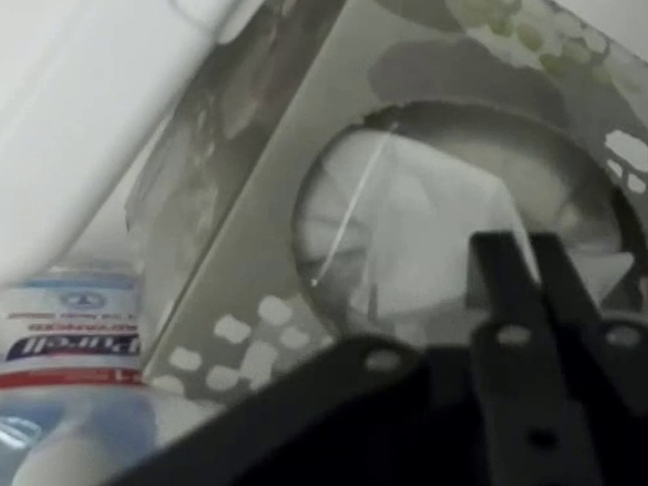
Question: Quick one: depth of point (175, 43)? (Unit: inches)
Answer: I'd say 7.3 inches.

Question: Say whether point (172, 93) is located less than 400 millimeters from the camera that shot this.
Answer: Yes

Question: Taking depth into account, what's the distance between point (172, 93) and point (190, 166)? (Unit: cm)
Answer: roughly 5.1 centimeters

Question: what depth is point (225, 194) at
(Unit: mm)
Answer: The camera is 198 millimeters from point (225, 194).

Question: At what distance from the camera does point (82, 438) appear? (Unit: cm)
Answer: The camera is 23.7 centimeters from point (82, 438).

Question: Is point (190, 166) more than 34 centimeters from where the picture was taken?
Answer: No

